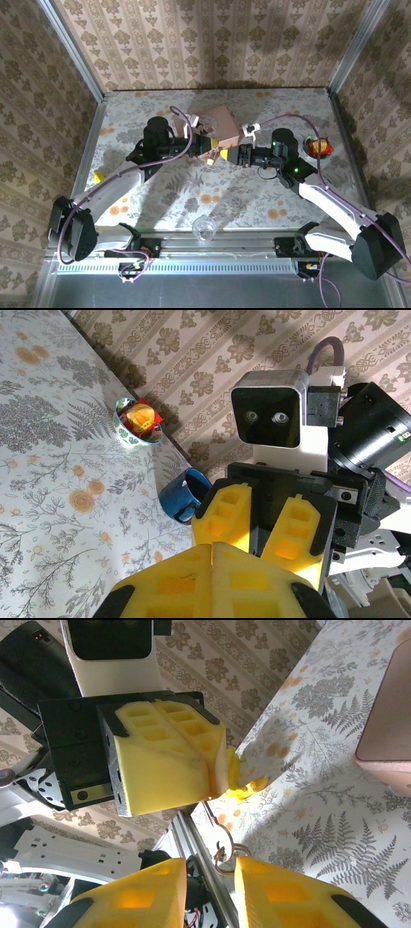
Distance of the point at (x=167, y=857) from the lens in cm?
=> 47.4 centimetres
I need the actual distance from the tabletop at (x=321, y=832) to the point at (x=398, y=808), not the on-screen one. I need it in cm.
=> 10.3 centimetres
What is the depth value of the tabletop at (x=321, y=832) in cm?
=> 36.8 centimetres
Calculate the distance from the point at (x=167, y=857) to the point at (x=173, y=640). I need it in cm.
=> 53.0 centimetres
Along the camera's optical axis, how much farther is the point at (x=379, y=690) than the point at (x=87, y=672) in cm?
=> 16.0 centimetres
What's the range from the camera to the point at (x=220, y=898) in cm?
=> 46.6 centimetres
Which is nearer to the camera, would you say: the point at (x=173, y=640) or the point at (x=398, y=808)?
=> the point at (x=398, y=808)
